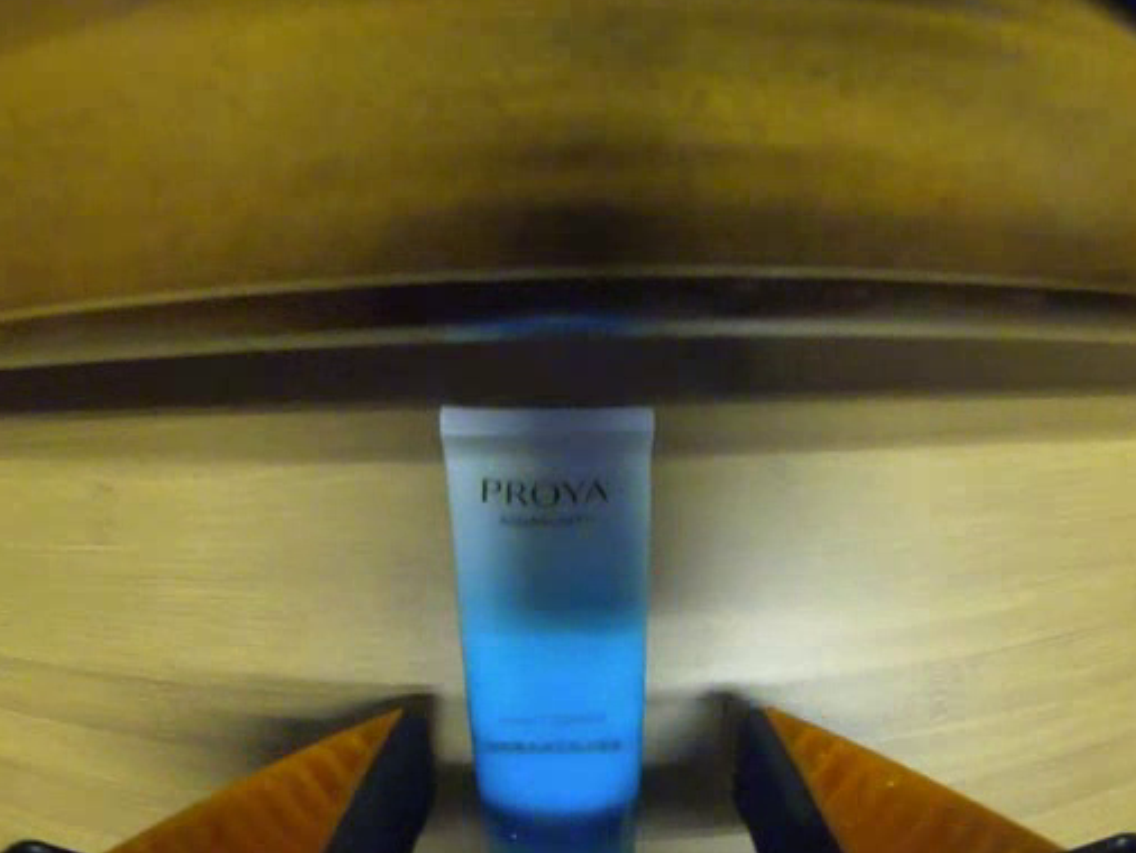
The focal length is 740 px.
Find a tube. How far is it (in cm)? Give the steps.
Pixel: (548, 616)
Edges: (465, 663), (647, 663)
Apparent span = 647 - 465 = 182 px
Physical span ≈ 3.5 cm
Distance = focal length * physical span / apparent span = 740 * 3.5 / 182 = 14.2 cm
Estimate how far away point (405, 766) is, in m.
0.134
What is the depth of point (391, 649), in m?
0.162
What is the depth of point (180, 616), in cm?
16.3
